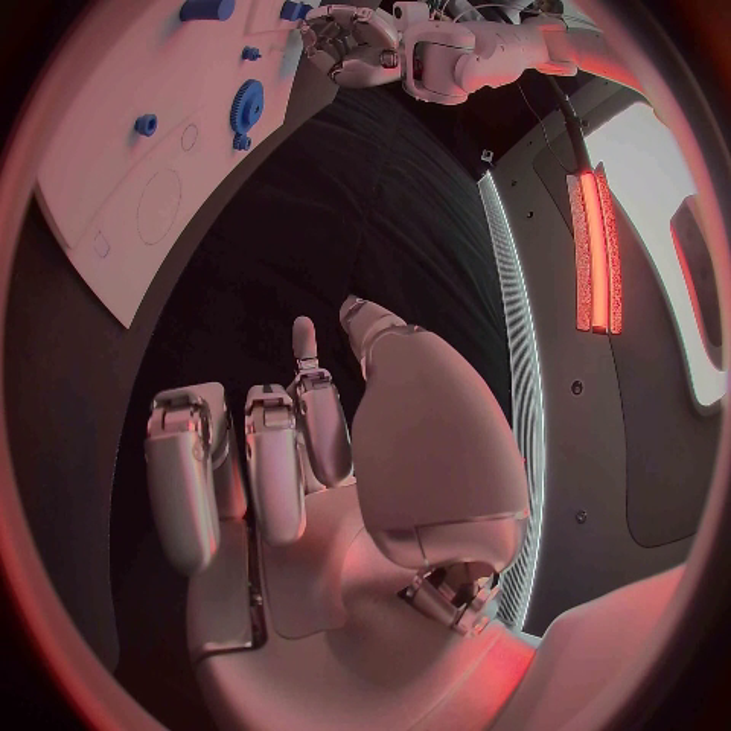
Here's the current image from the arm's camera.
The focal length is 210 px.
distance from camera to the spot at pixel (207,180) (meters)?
The camera sees the spot at pixel (207,180) at a depth of 0.18 m.
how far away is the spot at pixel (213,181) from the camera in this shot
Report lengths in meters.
The spot at pixel (213,181) appears at a camera distance of 0.19 m.
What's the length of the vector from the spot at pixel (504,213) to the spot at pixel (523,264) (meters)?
Straight-line distance, the spot at pixel (504,213) to the spot at pixel (523,264): 0.78 m.
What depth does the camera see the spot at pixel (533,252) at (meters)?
The depth at the spot at pixel (533,252) is 1.56 m.
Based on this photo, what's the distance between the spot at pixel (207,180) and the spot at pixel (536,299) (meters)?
The actual distance between the spot at pixel (207,180) and the spot at pixel (536,299) is close to 2.34 m.
